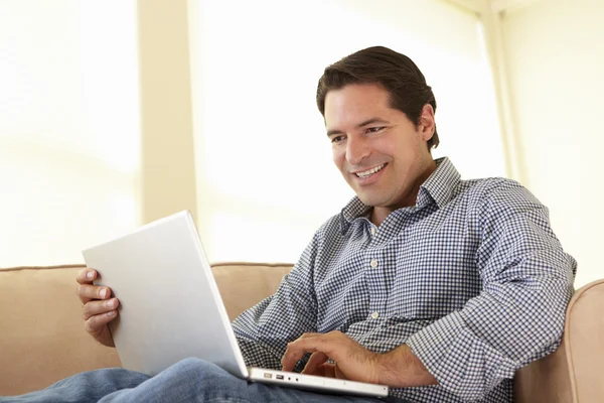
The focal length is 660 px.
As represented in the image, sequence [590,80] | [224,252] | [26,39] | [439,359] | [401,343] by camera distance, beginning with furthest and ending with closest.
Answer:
[590,80] > [224,252] > [26,39] > [401,343] > [439,359]

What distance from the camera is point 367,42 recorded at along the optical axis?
3490 millimetres

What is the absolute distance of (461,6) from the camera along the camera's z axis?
4.18 metres

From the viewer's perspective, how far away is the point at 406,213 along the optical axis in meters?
1.45

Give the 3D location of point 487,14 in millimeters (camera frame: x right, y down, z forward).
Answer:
(1224, -1230, 4355)

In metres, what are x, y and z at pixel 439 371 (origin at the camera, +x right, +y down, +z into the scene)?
(0.22, 0.28, 1.07)

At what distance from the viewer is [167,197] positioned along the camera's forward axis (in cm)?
241

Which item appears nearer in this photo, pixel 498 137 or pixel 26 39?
pixel 26 39

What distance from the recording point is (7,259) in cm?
201

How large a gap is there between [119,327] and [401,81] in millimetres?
842

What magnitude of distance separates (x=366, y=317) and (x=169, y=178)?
1233mm

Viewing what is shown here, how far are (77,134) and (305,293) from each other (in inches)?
43.5

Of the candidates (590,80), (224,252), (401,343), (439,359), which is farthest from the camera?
(590,80)

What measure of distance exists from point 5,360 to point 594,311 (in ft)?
4.02

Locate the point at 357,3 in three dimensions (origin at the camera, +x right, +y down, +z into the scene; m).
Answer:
(0.29, -1.04, 3.49)

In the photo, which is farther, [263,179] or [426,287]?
[263,179]

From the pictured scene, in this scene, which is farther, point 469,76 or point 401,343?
point 469,76

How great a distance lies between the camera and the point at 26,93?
2125 millimetres

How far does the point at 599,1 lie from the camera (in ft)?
12.7

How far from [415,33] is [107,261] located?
300 cm

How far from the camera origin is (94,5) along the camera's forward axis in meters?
2.35

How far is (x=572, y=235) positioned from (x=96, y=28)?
291cm

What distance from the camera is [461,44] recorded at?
4133mm
